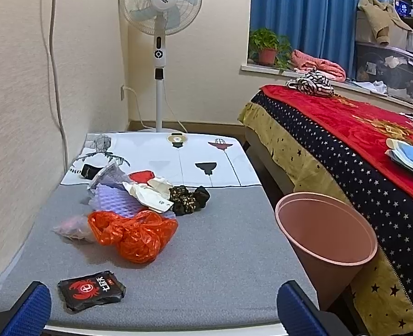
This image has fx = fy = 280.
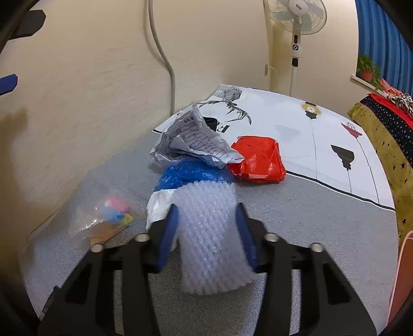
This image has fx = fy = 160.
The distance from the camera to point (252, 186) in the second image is 0.180 m.
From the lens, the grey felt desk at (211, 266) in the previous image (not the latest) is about 0.416 m away.
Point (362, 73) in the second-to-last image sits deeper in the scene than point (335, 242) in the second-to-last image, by 1.756 m.
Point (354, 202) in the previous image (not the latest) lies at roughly 0.634 m from the camera.
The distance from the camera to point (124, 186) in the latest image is 0.183 m.
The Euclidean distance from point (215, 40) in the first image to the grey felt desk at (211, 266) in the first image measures 1.636 m.
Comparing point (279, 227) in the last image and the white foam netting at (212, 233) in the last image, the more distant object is point (279, 227) in the last image.
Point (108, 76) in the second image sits 0.167 m from the camera.
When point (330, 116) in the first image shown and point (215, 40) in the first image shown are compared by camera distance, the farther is point (215, 40) in the first image shown.
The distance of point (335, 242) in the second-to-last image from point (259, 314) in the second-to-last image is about 0.408 m.
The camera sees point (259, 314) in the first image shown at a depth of 0.337 m.
